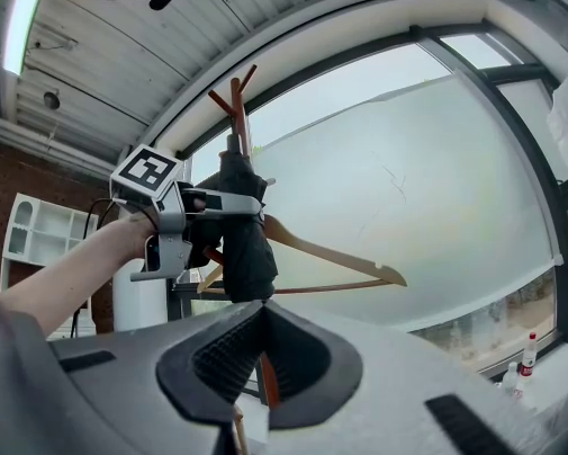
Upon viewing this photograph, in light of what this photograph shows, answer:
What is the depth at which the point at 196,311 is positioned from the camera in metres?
1.275

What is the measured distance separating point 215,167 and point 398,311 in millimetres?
1616

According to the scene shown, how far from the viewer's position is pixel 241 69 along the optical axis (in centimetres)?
94.4

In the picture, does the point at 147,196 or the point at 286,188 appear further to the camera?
the point at 286,188

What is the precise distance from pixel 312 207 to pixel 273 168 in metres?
0.383

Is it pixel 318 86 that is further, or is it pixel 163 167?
pixel 318 86

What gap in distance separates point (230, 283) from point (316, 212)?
2.462 ft

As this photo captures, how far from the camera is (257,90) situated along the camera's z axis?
115.1cm

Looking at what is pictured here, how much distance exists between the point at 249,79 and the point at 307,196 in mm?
644

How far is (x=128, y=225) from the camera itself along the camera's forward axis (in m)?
0.141

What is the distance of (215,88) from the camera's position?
40.96 inches

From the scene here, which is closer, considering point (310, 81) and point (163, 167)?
point (163, 167)

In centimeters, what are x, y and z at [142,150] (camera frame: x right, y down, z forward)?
(-16.2, -8.9, 14.5)

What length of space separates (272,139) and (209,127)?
0.784 metres

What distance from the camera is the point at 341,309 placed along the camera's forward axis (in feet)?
2.509

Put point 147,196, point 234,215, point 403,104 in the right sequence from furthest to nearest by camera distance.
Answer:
1. point 403,104
2. point 234,215
3. point 147,196

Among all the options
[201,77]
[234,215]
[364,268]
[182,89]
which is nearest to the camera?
[234,215]

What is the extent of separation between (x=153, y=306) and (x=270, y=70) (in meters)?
2.065

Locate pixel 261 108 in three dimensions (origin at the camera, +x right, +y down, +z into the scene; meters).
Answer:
(-0.173, -1.015, 1.253)

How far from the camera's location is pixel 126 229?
0.457ft

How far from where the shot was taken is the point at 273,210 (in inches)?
39.84

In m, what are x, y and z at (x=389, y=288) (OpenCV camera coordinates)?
(0.471, 0.272, 0.683)

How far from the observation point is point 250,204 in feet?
0.698
